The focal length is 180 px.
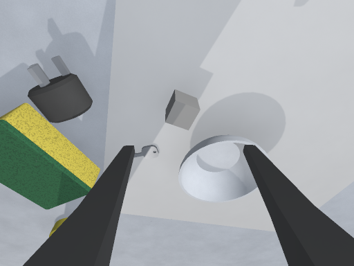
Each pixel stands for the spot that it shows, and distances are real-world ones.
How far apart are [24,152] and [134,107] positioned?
114mm

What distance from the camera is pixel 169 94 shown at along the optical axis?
0.185 metres

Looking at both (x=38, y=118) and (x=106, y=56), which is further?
(x=38, y=118)

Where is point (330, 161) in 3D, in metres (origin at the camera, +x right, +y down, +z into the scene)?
(0.212, 0.039, 0.251)

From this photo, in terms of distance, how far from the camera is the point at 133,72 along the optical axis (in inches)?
6.73

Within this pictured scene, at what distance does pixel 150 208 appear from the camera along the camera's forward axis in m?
0.305

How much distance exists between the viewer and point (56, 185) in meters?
0.205

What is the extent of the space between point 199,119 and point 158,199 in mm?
160

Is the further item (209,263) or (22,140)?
(209,263)

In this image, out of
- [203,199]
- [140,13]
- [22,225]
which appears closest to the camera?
[140,13]

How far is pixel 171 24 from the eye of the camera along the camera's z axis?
149 millimetres

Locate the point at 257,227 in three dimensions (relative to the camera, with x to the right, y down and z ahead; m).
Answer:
(0.158, 0.185, 0.356)

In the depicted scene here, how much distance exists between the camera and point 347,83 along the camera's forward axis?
184 mm

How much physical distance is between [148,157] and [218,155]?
0.293 feet

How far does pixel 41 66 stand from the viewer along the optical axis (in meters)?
0.166

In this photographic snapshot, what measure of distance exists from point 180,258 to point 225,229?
0.530 ft

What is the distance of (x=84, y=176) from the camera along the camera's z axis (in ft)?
0.707
